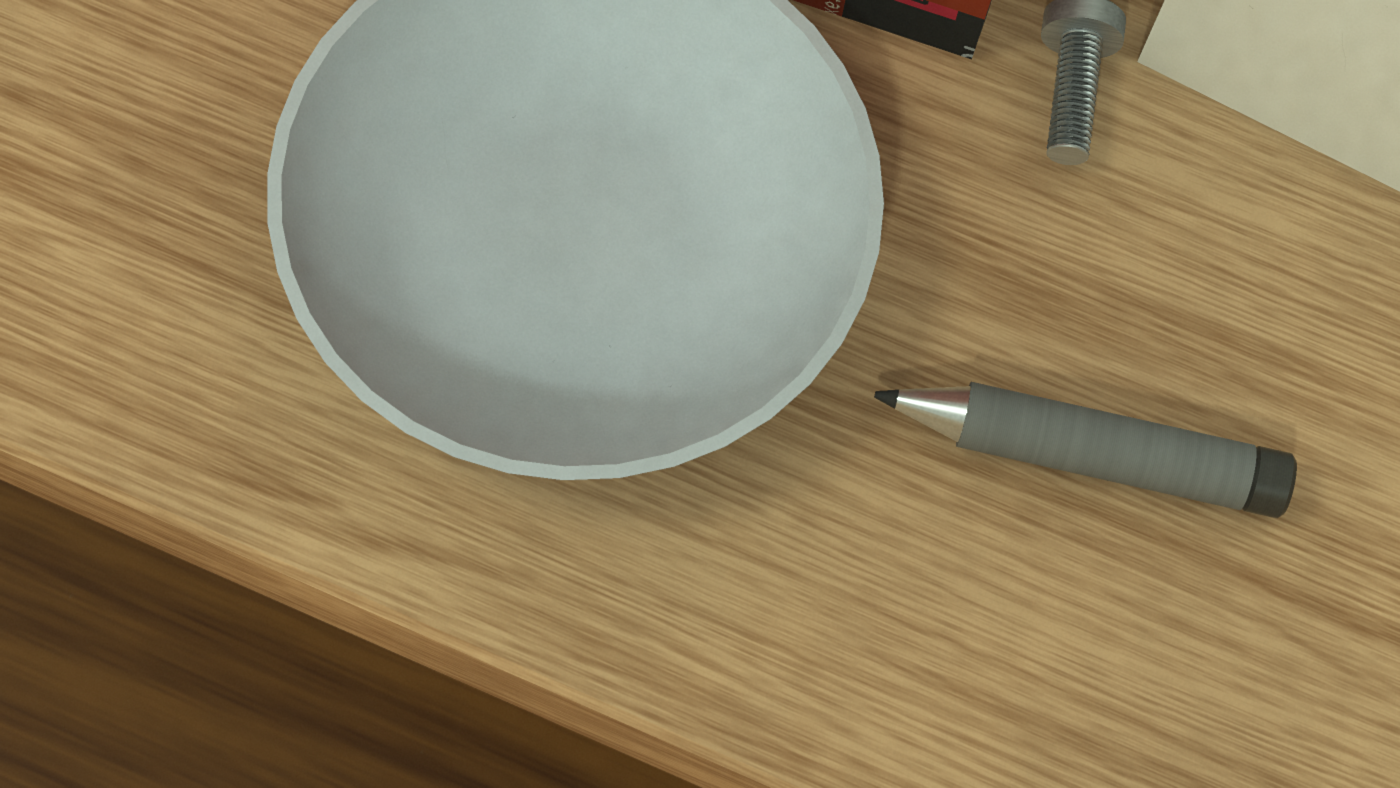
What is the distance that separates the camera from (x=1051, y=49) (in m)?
0.618

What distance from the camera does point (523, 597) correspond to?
566mm

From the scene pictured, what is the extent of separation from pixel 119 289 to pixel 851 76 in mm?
173

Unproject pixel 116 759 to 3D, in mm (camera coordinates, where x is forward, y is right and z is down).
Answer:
(1215, -267, 167)

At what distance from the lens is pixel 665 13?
0.597 meters

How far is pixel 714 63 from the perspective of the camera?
59.7cm

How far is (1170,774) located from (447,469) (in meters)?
0.167

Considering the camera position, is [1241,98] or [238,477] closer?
[238,477]

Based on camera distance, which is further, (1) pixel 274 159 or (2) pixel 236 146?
(2) pixel 236 146

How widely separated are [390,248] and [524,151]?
3.9cm

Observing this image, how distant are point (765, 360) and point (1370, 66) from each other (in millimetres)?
146

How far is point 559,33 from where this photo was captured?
0.600 metres

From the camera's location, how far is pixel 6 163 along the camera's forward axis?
1.951 feet

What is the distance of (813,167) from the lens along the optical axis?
58.6 cm

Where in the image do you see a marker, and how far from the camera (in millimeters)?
(1105,445), 570 millimeters

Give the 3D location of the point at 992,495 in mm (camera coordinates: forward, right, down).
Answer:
(580, 64, 22)

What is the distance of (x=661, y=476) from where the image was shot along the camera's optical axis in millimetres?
577

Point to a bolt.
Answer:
[1078, 70]
